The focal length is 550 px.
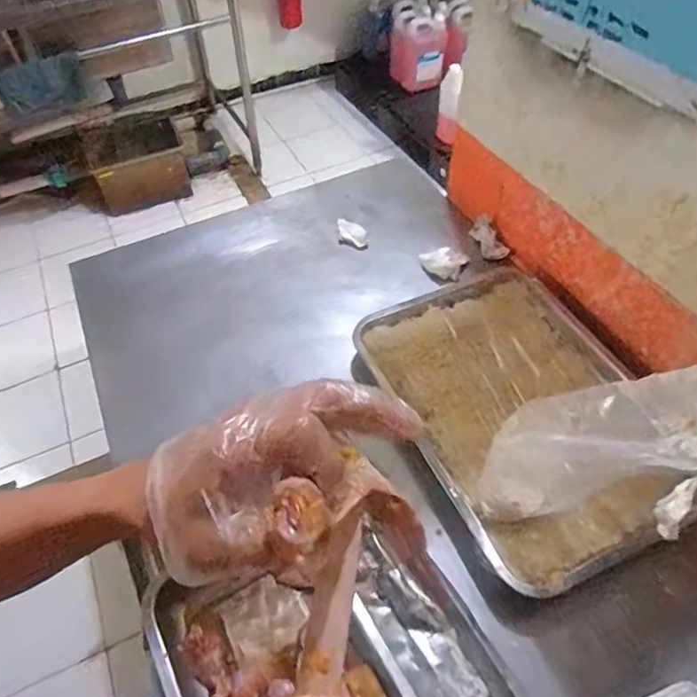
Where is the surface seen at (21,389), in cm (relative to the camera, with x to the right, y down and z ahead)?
(-112.4, 13.5, 179.5)

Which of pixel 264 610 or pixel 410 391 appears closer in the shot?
pixel 264 610

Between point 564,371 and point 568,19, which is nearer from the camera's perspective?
point 568,19

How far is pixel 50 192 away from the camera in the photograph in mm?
2195

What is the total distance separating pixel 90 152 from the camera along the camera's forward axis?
2.510m

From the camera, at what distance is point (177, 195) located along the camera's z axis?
2.430m

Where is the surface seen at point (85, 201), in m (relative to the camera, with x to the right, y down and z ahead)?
(-1.143, -0.641, 2.239)

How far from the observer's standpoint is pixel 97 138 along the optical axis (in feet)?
8.084

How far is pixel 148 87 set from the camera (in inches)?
94.16

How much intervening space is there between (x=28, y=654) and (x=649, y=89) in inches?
62.12

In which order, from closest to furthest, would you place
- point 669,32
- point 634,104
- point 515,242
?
point 669,32
point 634,104
point 515,242

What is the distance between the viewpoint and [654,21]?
0.532m

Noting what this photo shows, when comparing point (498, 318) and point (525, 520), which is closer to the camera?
point (525, 520)

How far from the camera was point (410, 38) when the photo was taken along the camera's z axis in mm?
2404

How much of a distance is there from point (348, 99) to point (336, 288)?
84.06 inches

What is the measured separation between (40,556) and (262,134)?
2619 mm

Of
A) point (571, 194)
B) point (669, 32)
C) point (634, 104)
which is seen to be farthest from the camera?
point (571, 194)

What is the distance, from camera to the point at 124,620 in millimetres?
1316

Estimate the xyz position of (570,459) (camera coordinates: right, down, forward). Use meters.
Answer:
(0.199, 0.098, 0.528)

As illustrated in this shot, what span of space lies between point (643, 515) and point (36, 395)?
5.996 feet

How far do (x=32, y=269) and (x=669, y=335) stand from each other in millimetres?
2196

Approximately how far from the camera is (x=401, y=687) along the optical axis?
52.7 cm

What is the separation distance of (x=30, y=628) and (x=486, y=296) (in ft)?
4.200
